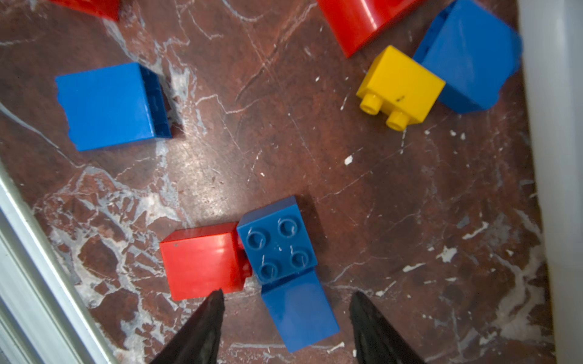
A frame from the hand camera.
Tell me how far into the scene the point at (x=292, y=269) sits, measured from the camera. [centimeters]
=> 10.5 cm or so.
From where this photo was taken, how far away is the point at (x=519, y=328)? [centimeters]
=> It's about 13.5 cm away.
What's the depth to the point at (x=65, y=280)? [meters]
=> Roughly 0.124 m.
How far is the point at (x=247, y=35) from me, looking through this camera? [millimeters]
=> Depth: 105 mm.
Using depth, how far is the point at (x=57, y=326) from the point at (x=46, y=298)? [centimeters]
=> About 1.8 cm apart.
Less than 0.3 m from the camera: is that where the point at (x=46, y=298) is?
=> yes
